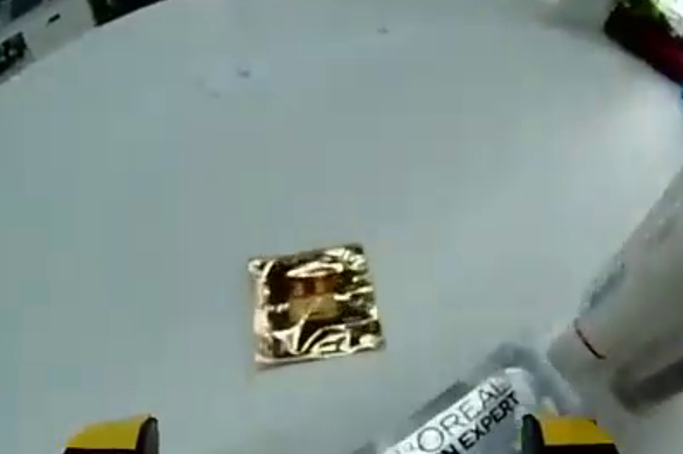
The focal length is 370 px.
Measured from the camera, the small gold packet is 7.2 in away.
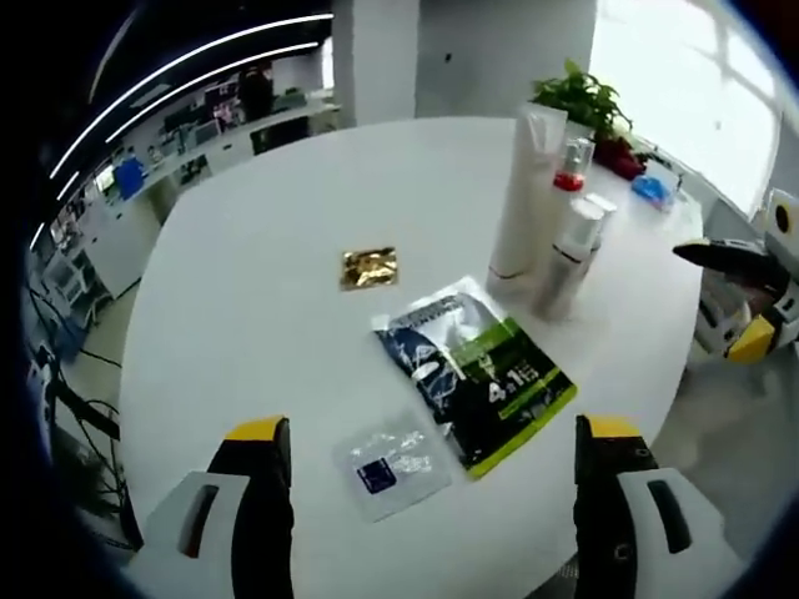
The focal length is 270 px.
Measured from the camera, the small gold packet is 11.3 in away.
